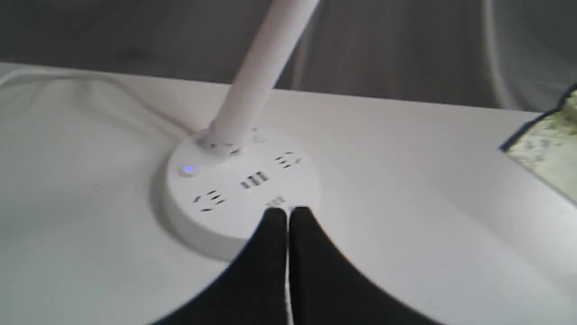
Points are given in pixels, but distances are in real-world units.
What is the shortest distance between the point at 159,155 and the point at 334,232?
7.55 inches

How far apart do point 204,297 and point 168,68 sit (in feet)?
4.26

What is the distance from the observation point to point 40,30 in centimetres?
119.4

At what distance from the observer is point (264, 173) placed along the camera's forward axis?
38.8cm

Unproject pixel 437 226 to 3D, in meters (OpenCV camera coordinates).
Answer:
(0.162, 0.093, 0.433)

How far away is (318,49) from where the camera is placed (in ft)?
4.25

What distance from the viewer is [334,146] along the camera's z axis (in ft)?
1.63

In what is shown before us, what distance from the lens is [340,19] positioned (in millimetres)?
1241

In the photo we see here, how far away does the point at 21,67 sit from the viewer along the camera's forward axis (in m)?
0.47

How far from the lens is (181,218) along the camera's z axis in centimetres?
33.7

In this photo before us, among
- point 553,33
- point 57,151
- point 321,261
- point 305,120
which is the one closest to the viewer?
point 321,261

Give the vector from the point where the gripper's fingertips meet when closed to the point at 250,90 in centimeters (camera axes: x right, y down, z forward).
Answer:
(-2.9, -6.8, 20.9)

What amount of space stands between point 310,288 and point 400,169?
17.43 inches

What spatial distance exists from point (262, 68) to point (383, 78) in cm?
113.9

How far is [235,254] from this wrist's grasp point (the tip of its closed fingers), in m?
0.23

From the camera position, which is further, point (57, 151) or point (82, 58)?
point (82, 58)

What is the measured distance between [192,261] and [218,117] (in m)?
0.12

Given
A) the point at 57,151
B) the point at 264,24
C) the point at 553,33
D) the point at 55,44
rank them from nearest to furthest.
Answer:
the point at 264,24 → the point at 57,151 → the point at 55,44 → the point at 553,33

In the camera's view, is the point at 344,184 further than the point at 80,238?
Yes

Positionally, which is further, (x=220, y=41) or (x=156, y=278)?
(x=220, y=41)

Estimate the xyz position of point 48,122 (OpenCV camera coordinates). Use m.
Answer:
(-0.238, -0.016, 0.414)

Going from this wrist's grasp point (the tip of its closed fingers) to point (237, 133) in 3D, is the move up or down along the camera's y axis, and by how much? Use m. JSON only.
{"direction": "up", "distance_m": 0.034}

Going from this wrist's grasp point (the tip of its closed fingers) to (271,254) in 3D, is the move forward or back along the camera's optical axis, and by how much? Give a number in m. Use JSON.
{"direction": "back", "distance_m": 0.035}

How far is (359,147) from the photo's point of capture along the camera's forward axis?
50.6 cm

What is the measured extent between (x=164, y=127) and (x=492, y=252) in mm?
373

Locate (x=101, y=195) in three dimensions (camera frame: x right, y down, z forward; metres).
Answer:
(-0.162, 0.050, 0.363)

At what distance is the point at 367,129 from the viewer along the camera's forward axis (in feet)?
1.77
